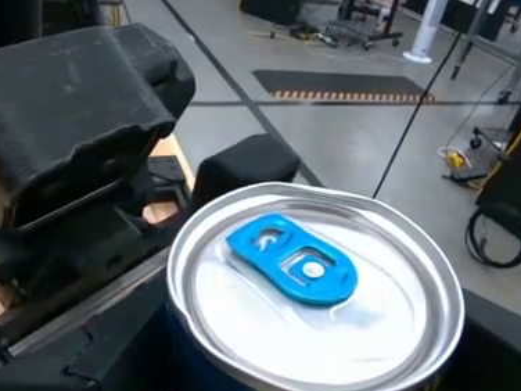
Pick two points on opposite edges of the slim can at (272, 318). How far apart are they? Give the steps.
Physical size: about 5.1 cm
Edges: (169, 318), (462, 318)
Size in the image = 462 - 169 = 293 px
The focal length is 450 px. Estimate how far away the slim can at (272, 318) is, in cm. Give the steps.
Depth = focal length * physical size / size in the image = 450 * 5.1 / 293 = 7.8 cm
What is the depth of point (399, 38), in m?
4.54
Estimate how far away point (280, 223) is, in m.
0.09
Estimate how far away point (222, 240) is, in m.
0.09
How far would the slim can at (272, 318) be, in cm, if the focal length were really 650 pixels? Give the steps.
Depth = focal length * physical size / size in the image = 650 * 5.1 / 293 = 11.3 cm
